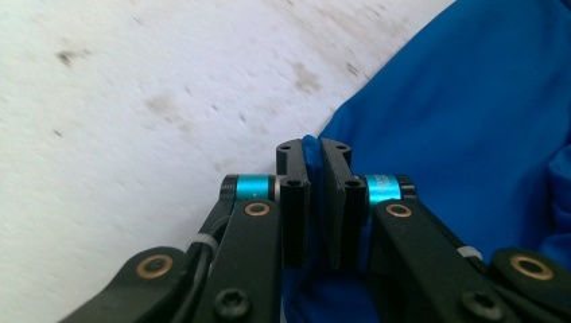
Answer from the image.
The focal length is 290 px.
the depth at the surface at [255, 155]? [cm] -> 12.9 centimetres
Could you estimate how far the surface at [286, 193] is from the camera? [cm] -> 8.4 centimetres
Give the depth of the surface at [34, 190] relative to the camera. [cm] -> 10.6 centimetres
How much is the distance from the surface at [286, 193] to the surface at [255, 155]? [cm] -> 4.9 centimetres
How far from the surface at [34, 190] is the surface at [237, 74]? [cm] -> 9.8 centimetres
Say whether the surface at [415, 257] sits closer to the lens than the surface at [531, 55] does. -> yes
